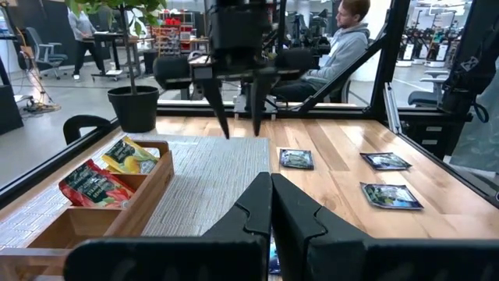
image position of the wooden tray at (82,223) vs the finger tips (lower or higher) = lower
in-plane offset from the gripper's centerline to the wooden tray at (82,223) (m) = 0.21 left and 0.13 down
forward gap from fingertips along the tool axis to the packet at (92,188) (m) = 0.18
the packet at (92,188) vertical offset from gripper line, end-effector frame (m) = 0.11 down
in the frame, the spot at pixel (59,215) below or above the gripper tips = below
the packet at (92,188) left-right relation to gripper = left
